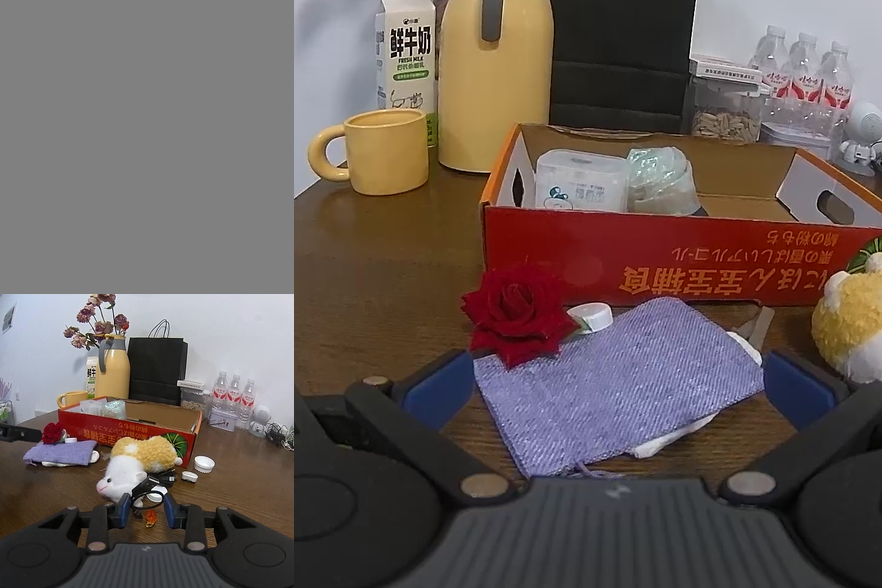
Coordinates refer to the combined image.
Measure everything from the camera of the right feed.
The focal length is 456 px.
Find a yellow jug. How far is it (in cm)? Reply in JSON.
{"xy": [494, 64], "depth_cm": 45.8}
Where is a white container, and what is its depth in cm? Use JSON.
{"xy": [583, 189], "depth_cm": 30.2}
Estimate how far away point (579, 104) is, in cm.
62.6
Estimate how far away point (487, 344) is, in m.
0.225
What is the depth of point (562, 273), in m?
0.282
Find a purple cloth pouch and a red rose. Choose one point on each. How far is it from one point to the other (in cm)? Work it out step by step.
Purple cloth pouch: pixel (635, 400), depth ≈ 21.1 cm
Red rose: pixel (516, 314), depth ≈ 22.2 cm
Gap across the image ≈ 7.2 cm
Depth gap = 22.2 - 21.1 = 1.1 cm
Straight-line distance = √(gap across the image² + depth gap²) = √(7.2² + 1.1²) = 7.3 cm
